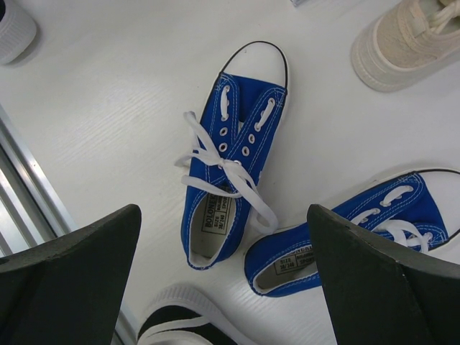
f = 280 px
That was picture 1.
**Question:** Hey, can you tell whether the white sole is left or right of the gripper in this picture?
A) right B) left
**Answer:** B

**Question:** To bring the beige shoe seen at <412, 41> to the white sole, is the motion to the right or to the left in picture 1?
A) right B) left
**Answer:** B

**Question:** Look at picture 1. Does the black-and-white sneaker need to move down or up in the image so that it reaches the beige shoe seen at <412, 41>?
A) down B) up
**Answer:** B

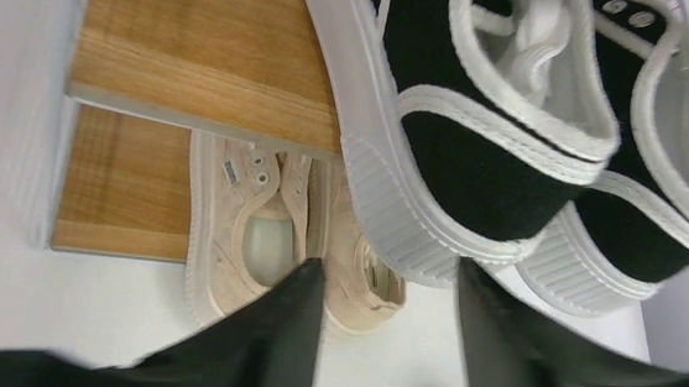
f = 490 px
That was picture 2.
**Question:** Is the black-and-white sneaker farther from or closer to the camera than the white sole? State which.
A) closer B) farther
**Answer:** A

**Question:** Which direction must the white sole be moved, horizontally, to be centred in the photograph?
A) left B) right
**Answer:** A

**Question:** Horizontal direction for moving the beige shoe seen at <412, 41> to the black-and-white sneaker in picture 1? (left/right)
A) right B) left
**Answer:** B

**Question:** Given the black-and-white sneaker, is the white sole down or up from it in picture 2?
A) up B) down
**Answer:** B

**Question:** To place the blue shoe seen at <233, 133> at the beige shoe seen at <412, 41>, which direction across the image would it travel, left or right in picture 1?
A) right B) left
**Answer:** A

